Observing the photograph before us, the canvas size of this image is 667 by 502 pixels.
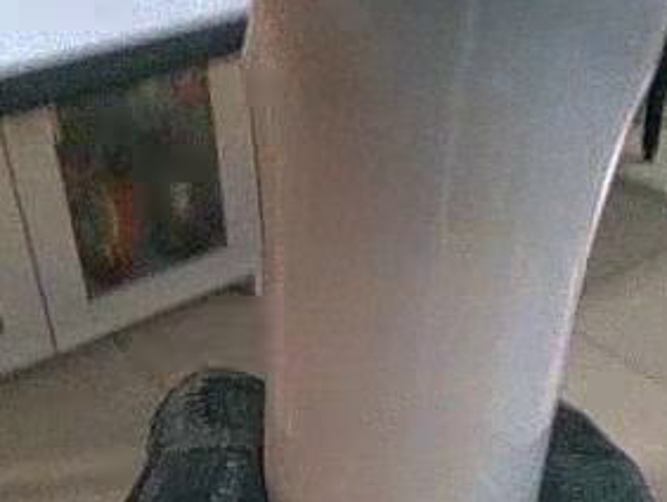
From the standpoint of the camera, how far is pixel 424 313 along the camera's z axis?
6.2cm

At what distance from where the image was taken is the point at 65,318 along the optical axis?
1218mm

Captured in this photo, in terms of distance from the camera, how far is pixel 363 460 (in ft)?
0.216

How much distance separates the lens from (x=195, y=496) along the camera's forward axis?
2.44 inches

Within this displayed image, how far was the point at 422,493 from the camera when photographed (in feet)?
0.214

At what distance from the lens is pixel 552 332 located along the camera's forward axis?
6.8cm

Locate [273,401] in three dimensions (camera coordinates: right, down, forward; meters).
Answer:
(-0.005, 0.011, 0.072)

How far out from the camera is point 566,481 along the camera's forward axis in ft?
0.220

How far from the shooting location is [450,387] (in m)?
0.063

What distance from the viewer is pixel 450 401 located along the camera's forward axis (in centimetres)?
6.3
